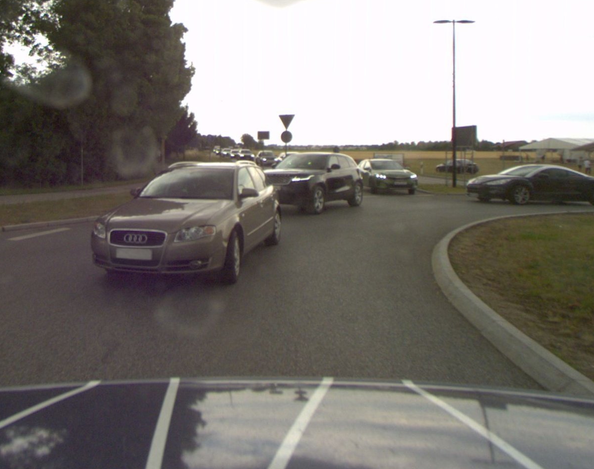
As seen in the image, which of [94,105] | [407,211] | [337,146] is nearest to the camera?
[407,211]

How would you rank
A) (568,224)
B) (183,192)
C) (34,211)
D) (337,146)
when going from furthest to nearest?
(337,146) → (568,224) → (34,211) → (183,192)

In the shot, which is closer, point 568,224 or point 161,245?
point 161,245

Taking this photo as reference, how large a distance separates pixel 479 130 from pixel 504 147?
10933 mm

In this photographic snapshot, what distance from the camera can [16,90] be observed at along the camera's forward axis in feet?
50.8

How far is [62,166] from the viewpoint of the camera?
17940 mm

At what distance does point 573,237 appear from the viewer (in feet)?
34.7

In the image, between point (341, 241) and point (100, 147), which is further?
point (100, 147)

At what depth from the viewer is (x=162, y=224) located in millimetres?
5264

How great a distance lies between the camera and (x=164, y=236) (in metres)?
5.05

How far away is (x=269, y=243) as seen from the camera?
7.40 metres

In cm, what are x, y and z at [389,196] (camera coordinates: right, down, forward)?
(371, -175, 2153)

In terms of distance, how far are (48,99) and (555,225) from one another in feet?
55.7

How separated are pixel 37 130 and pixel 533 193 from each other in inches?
712

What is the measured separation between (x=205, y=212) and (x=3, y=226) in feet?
20.5

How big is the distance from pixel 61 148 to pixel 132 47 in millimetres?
5843

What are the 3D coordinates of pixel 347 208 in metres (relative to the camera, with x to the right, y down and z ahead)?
(1.46, -0.90, 15.81)

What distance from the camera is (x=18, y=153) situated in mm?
16161

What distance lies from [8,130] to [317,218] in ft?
41.9

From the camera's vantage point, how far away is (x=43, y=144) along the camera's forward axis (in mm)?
16712

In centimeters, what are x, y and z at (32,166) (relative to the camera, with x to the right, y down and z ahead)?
(-1101, -260, 1675)

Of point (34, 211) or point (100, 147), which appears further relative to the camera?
point (100, 147)

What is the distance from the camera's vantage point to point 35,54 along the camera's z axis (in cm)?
2820
